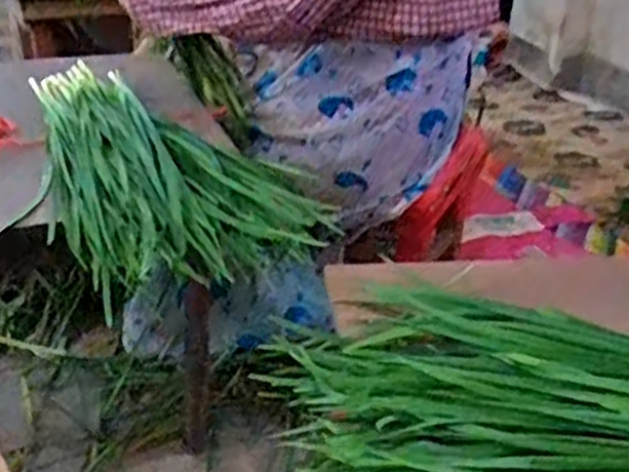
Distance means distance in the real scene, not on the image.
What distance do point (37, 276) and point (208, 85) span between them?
1.548 ft

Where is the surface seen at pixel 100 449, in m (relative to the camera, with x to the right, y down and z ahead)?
(-0.289, 0.288, 1.098)

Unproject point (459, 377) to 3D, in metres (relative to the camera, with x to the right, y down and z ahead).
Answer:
(0.108, 0.106, 0.611)

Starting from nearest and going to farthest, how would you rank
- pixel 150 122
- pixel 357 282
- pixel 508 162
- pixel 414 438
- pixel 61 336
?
1. pixel 414 438
2. pixel 357 282
3. pixel 150 122
4. pixel 61 336
5. pixel 508 162

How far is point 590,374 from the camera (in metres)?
0.595

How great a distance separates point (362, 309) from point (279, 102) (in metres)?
0.515

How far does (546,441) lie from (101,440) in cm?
74.0

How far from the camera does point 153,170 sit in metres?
0.876

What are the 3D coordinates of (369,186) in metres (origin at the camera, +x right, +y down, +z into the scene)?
(0.082, -0.073, 1.201)

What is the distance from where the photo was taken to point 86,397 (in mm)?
1238

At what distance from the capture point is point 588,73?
244.9 cm

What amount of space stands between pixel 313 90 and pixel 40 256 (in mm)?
580

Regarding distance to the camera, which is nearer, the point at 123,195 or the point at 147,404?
the point at 123,195

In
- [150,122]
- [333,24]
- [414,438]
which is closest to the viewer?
[414,438]

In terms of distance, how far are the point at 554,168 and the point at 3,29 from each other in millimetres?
1420

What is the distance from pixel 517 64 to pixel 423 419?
2.334 m

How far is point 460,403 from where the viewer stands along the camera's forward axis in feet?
1.919

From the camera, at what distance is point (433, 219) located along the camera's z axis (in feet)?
3.937

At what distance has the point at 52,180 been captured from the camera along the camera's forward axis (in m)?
0.895

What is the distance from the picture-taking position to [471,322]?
2.235ft

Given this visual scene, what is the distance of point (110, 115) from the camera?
0.978 meters

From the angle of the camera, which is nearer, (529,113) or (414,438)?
(414,438)

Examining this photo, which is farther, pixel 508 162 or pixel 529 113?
pixel 529 113
